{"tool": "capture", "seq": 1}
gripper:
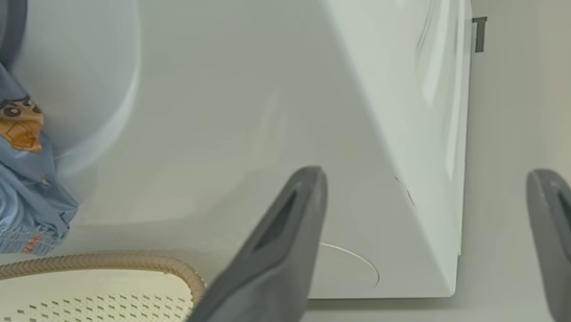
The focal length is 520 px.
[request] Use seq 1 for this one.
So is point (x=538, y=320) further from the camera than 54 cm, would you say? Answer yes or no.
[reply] no
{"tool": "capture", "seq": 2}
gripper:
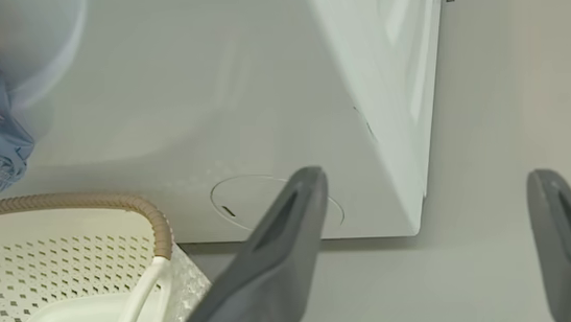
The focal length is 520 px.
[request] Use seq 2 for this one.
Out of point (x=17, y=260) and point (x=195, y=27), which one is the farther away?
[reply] I'd go with point (x=17, y=260).
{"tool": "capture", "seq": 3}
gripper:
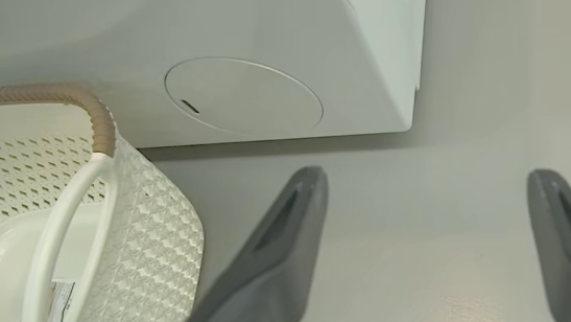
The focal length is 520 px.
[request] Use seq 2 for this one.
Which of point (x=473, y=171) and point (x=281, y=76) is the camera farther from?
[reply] Farther: point (x=473, y=171)
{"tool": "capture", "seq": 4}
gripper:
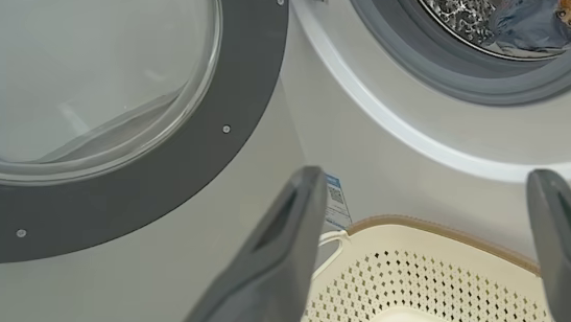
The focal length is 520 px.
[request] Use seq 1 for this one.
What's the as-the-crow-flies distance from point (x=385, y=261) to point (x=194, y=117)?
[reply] 18.0 cm or so.
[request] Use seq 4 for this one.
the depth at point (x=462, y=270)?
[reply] Point (x=462, y=270) sits about 55.5 cm away.
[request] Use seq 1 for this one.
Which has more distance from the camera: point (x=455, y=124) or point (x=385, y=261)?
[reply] That would be point (x=455, y=124).
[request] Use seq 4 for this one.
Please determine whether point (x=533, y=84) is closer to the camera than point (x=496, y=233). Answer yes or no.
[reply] yes
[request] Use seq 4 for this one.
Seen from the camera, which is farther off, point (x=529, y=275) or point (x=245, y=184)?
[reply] Probably point (x=245, y=184).
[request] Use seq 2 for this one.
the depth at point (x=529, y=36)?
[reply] Roughly 54.6 cm.
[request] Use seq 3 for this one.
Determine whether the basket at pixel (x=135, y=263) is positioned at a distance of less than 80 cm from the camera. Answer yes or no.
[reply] yes
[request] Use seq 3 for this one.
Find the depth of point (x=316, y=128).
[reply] Roughly 38.8 cm.
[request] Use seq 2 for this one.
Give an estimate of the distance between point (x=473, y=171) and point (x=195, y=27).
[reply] ~30.8 cm
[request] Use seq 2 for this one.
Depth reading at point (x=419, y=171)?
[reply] The depth is 44.0 cm.
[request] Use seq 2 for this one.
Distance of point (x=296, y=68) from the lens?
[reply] Maybe 28.6 cm.
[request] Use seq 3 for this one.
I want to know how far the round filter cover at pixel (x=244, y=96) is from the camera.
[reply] 36.0 cm or so.
